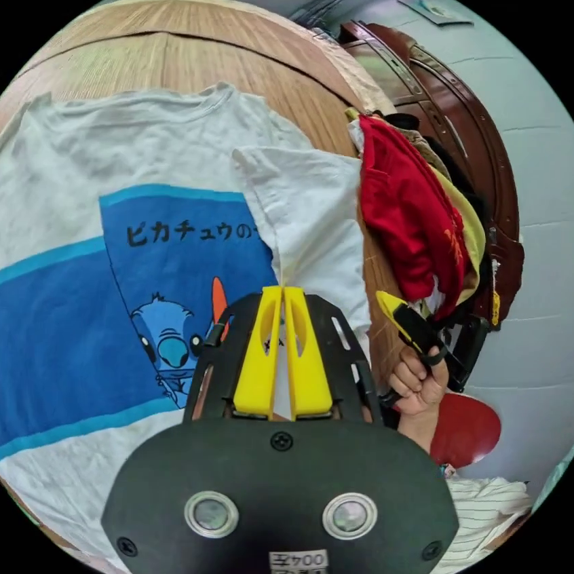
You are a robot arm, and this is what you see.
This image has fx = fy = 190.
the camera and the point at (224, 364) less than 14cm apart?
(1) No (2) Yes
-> 2
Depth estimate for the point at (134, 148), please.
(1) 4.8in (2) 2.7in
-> 1
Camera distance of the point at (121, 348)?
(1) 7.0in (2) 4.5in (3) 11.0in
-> 2
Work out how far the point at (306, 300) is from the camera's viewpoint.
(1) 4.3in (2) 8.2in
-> 1
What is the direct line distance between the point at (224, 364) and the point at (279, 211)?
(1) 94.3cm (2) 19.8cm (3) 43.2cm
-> 2
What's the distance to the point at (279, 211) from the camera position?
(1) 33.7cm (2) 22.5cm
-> 2
